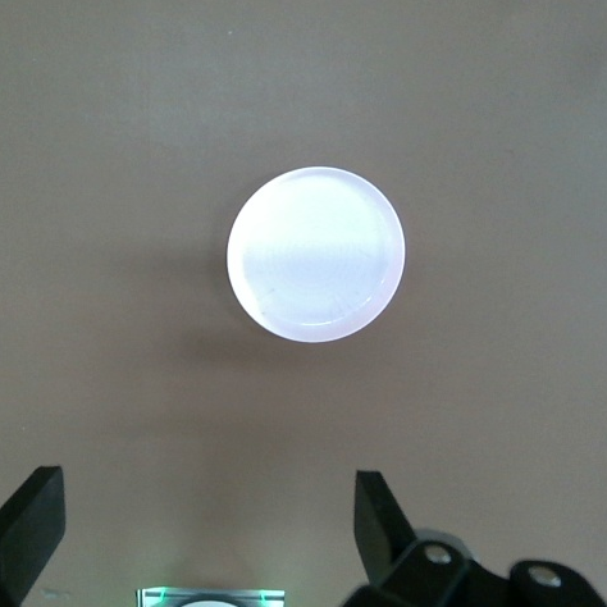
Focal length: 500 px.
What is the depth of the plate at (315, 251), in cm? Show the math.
Actual size ≈ 18.4 cm
Opposite edges: (227, 254), (404, 254)
Size in pixels = 404 - 227 = 177 px
Distance = focal length · actual size / size in pixels = 500 · 18.4 / 177 = 52.0 cm
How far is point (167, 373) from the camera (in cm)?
56.8
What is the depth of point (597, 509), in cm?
61.2
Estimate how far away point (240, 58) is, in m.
0.481
